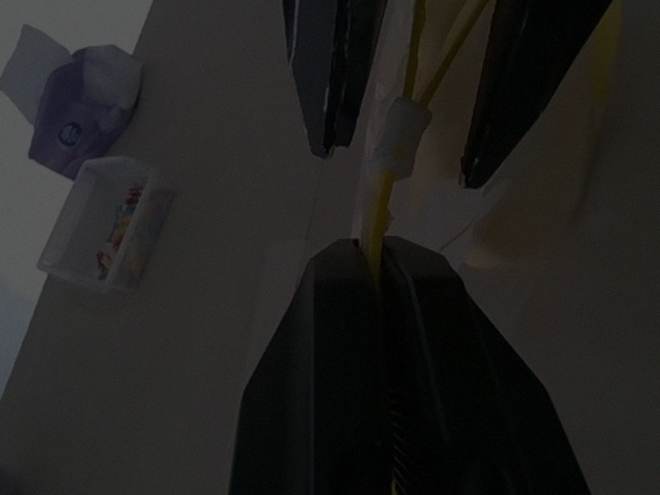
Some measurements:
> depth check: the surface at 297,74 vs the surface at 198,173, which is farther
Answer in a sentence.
The surface at 198,173 is deeper.
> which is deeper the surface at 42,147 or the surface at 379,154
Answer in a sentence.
That would be the surface at 42,147.
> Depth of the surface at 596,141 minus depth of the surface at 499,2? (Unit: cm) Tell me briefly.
11.1 cm behind.
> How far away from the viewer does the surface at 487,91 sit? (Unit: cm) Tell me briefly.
Roughly 9.0 cm from the viewpoint.
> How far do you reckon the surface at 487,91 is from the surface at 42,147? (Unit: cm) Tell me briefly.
Best guess: 62.9 cm.
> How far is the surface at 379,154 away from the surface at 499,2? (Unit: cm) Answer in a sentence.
They're about 3.1 cm apart.
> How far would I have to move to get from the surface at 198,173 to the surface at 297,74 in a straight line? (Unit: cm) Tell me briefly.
roughly 34.8 cm
